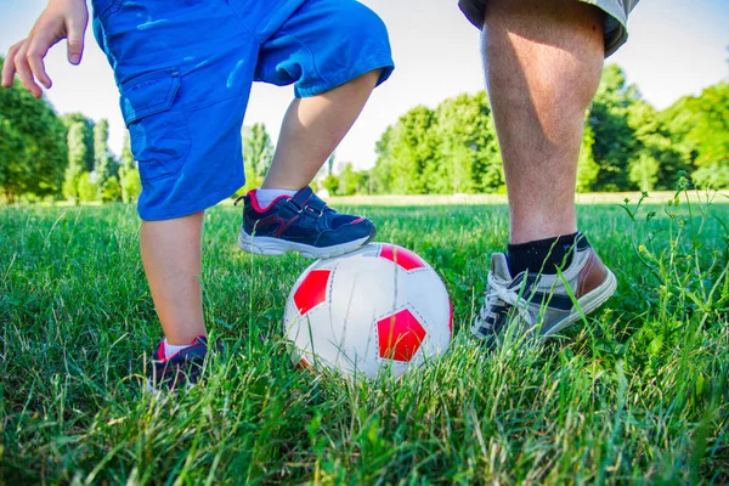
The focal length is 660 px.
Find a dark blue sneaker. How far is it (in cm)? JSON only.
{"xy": [300, 227], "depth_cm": 85.9}
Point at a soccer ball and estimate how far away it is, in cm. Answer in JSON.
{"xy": [368, 312], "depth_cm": 76.1}
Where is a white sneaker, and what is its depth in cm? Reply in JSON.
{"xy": [542, 297], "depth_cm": 84.3}
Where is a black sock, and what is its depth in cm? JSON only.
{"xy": [542, 255], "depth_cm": 85.0}
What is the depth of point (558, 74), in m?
0.82
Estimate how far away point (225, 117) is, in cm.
76.5
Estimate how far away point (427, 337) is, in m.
0.77
